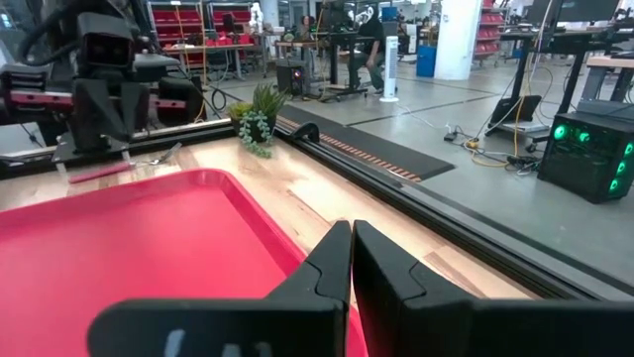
Between the spot at pixel (37, 330) and the spot at pixel (140, 211), the one more in the foreground is the spot at pixel (37, 330).
The estimated depth of the spot at pixel (547, 272) from the camera is 0.31 m.
The distance between the camera and the spot at pixel (201, 232) comes out to 0.41 m.
From the viewpoint of this photo, the spot at pixel (181, 265) is 0.36 m away.
Seen from the camera, the spot at pixel (164, 153) lies at a depth of 0.67 m.
Straight-line distance, the spot at pixel (560, 28) to the spot at pixel (37, 330): 3.95 m.
The spot at pixel (560, 28) appears at a camera distance of 2.93 m.
